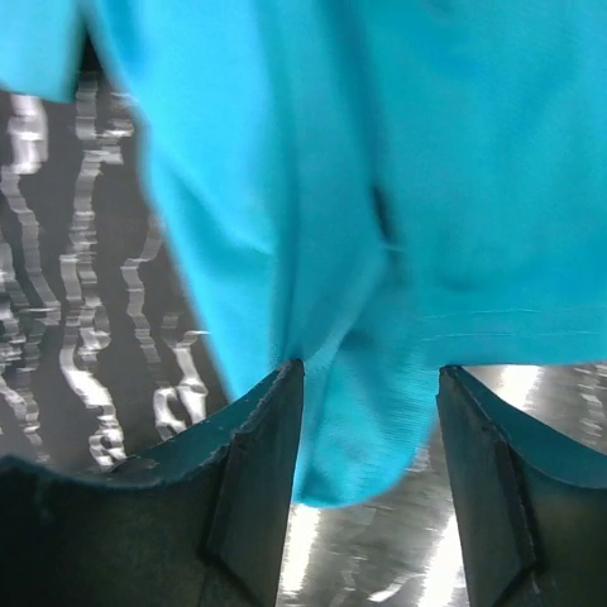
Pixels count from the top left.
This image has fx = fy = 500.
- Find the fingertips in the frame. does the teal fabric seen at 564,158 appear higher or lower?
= higher
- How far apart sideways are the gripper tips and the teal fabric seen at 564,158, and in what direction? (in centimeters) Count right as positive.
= 5.5
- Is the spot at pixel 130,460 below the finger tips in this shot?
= yes
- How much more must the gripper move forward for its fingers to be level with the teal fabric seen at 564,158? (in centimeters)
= 3.9
